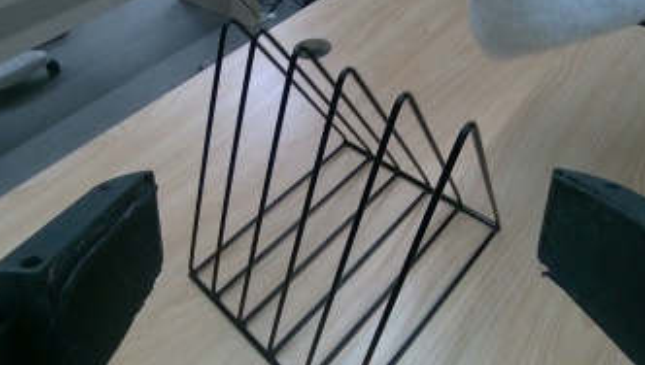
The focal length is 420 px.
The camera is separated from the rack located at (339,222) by 35.8 cm.
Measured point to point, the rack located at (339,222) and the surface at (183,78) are 135.7 cm apart.
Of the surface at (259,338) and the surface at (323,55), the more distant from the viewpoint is the surface at (323,55).
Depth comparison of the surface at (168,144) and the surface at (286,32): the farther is the surface at (286,32).
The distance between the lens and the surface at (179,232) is 36.4 cm.
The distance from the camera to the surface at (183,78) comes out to 153.3 cm.
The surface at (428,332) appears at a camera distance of 29.3 cm.
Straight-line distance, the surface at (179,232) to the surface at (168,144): 11.8 cm.
